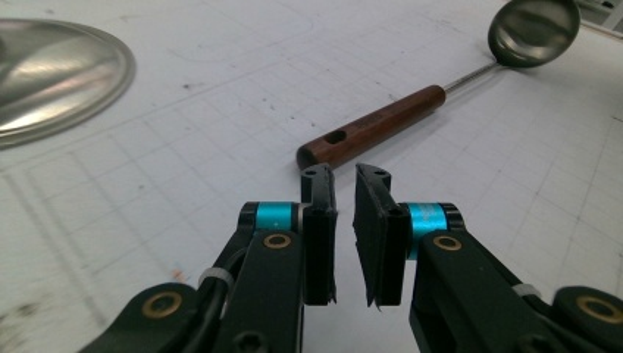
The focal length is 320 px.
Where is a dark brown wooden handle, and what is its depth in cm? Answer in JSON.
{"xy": [335, 147], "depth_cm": 17.2}
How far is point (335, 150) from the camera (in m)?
0.172
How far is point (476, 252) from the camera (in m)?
0.064
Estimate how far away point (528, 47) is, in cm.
30.0
